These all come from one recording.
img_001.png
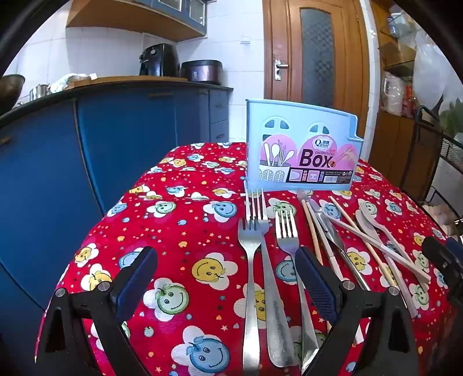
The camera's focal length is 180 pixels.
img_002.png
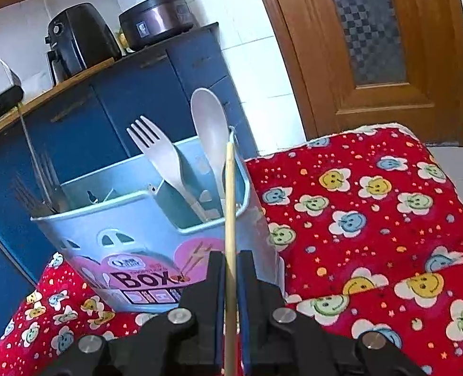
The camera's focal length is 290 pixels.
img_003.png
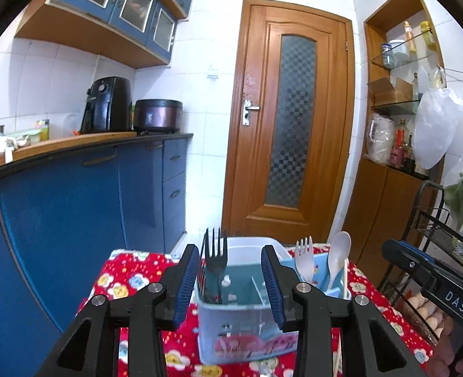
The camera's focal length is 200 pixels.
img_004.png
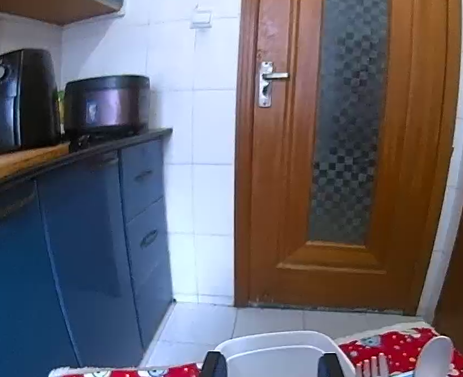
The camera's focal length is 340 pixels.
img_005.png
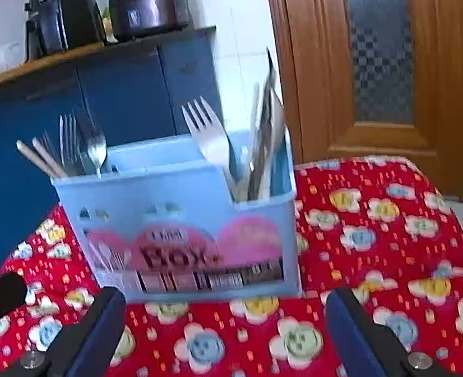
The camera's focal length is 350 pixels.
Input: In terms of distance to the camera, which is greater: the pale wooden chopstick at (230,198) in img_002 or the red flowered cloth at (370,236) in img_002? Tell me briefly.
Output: My answer is the red flowered cloth.
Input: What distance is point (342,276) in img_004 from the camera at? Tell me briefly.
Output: Roughly 139.9 centimeters from the viewpoint.
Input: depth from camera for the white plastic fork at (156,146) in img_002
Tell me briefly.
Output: About 22.2 centimeters from the camera.
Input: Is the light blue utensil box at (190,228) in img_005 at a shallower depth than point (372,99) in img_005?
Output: Yes
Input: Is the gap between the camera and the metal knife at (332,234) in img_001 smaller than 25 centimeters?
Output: Yes
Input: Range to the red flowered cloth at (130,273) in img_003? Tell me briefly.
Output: Maybe 32.9 centimeters.
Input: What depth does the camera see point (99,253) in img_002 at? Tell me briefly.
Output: 21.2 centimeters from the camera.
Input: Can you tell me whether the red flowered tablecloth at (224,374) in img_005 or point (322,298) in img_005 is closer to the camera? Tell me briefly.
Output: That's the red flowered tablecloth at (224,374) in img_005.
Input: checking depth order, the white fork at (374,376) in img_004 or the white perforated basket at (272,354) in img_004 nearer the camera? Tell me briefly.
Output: The white fork, it seems.
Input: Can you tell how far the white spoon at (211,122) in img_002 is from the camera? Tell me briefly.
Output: Approximately 20.0 centimeters.
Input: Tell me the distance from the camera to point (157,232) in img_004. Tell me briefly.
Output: Maybe 134.3 centimeters.
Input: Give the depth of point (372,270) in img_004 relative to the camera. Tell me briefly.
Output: 137.2 centimeters or so.
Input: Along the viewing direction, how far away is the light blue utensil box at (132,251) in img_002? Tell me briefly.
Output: Its depth is about 20.2 centimeters.
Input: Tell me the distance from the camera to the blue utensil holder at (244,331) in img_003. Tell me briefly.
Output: Roughly 15.6 centimeters.
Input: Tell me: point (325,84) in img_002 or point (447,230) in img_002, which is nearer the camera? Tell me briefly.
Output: Point (447,230) in img_002 is closest.
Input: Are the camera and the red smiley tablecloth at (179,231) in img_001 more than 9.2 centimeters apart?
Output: Yes
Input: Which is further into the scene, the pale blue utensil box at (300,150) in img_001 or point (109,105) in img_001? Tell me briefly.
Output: Point (109,105) in img_001 is more distant.
